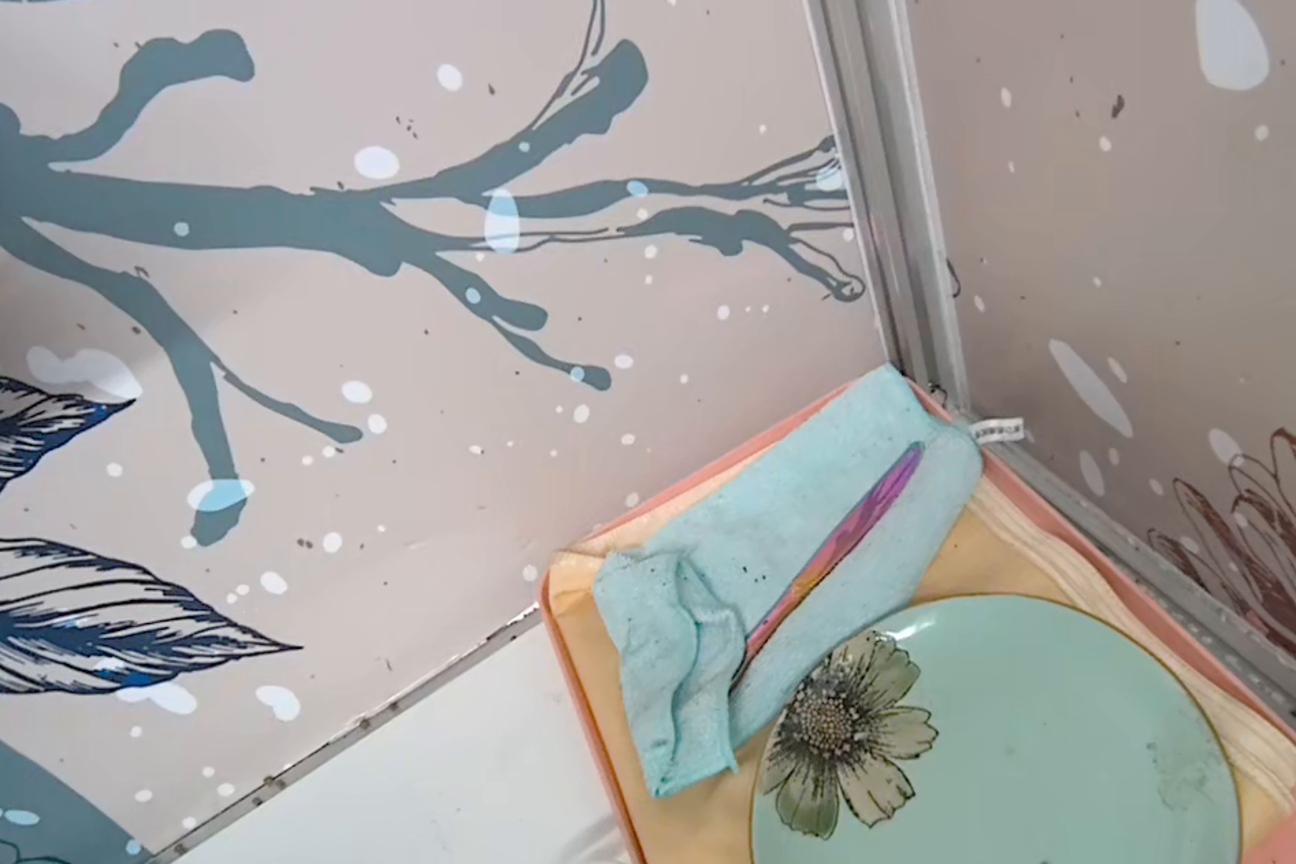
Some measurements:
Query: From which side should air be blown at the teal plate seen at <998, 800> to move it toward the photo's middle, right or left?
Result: right
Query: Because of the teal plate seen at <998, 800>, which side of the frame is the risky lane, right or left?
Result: right
